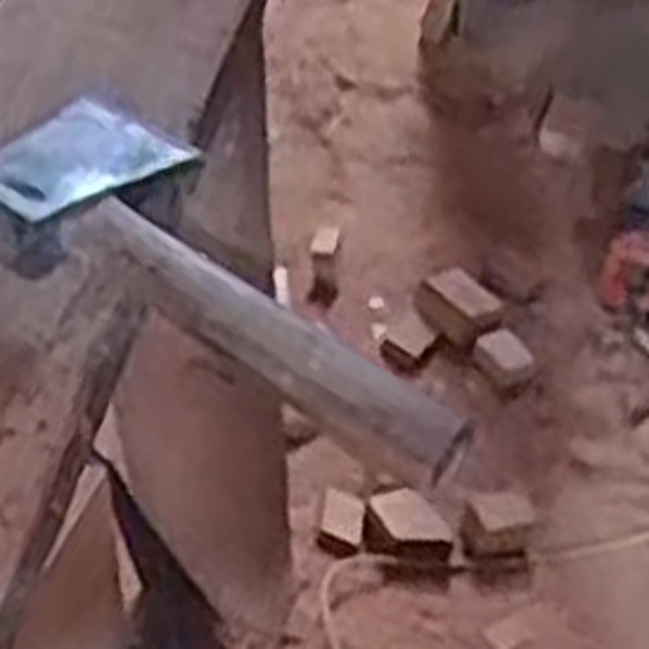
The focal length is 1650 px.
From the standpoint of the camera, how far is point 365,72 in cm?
212.3

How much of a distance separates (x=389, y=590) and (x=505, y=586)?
0.408 feet

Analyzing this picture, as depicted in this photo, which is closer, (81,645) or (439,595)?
(81,645)

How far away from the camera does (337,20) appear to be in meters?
2.113

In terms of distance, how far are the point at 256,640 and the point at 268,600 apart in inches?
1.41

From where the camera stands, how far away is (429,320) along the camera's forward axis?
1810 mm

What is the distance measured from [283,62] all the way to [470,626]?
81.4cm

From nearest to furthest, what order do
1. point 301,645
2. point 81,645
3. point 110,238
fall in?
point 110,238, point 81,645, point 301,645

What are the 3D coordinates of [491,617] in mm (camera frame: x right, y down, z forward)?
(160, 280, 1575)

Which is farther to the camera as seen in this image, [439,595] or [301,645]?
[439,595]

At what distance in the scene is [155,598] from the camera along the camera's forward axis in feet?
4.285

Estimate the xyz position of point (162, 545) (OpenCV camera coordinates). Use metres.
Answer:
(-0.129, 0.176, 1.301)

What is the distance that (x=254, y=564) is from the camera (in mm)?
1379

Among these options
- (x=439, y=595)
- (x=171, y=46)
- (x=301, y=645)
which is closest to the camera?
(x=171, y=46)

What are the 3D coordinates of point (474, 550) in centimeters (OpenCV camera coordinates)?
(14.7, 22.1, 161.4)

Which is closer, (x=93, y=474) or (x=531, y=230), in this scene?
(x=93, y=474)

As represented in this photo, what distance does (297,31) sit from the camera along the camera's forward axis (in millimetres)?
2088

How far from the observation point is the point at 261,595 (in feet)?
4.552

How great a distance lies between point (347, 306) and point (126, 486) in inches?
24.15

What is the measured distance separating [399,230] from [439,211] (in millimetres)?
126

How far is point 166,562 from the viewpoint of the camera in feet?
4.286

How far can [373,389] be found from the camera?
0.674 meters

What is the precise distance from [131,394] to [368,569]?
16.26 inches
